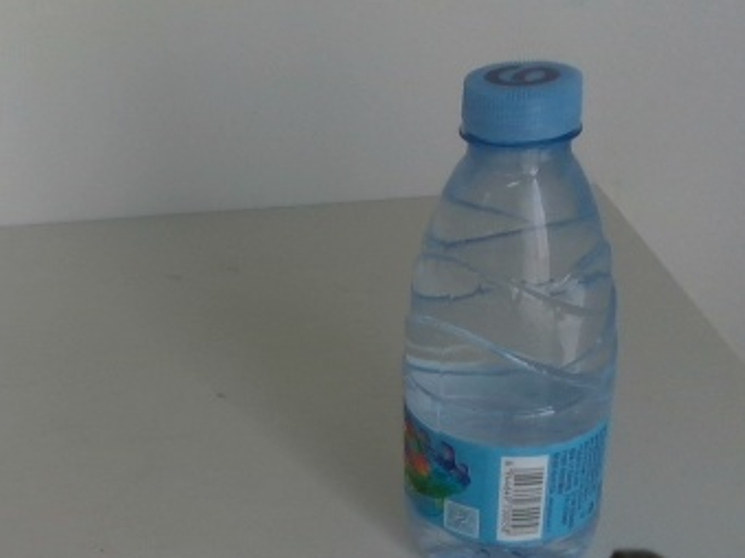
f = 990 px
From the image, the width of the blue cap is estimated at 0.032 m.
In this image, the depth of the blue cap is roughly 0.264 m.
